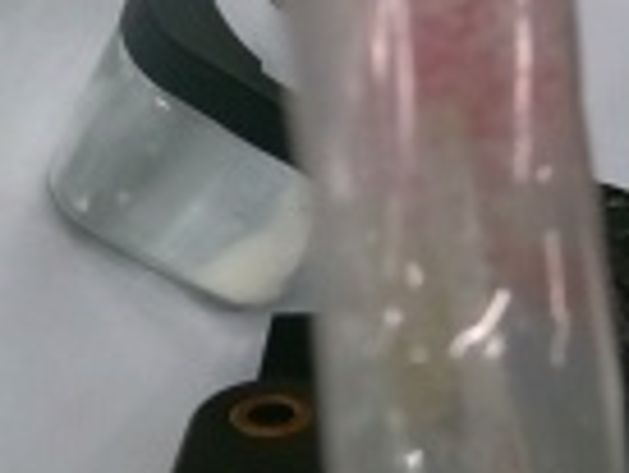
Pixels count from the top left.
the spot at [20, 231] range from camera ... 10 in
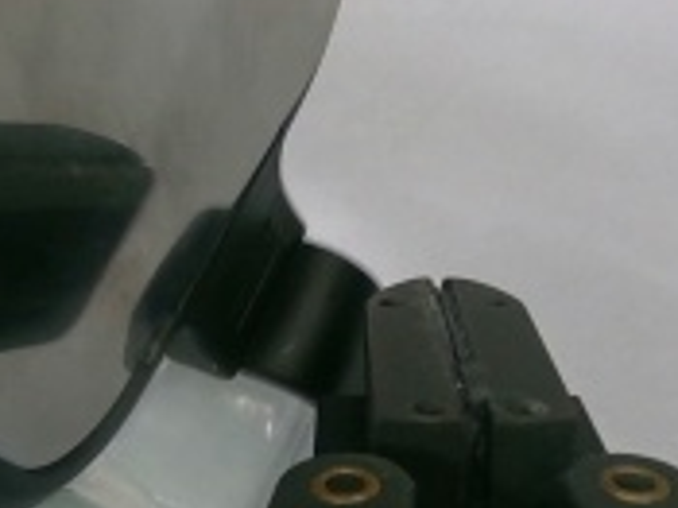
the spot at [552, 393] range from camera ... 3 in
